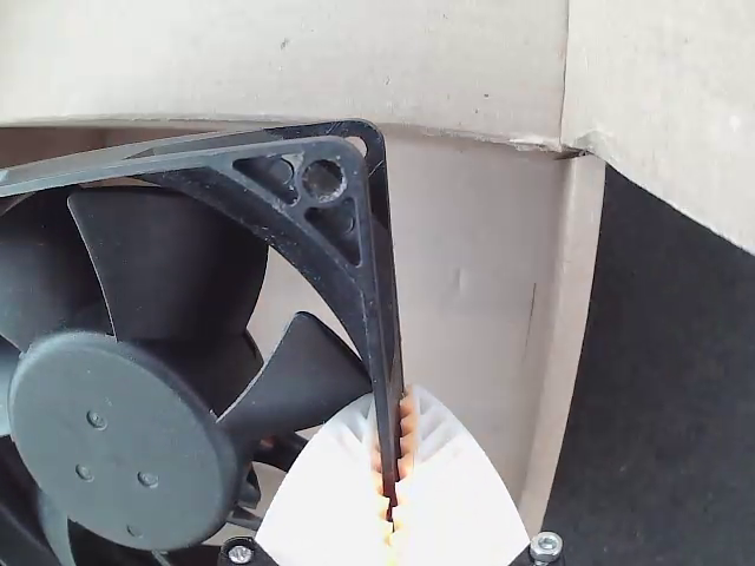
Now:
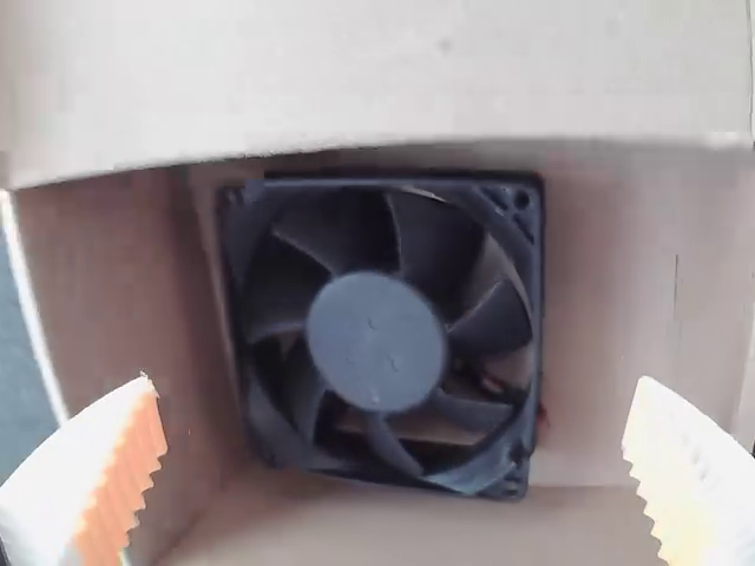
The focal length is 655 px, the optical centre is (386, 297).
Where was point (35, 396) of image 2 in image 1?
out of view
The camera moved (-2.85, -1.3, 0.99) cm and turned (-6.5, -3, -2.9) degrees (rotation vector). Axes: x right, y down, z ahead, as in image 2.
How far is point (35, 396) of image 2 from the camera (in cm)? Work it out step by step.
Match in image 1: out of view, so can't triangulate
Estimated depth ≈ 29.2 cm
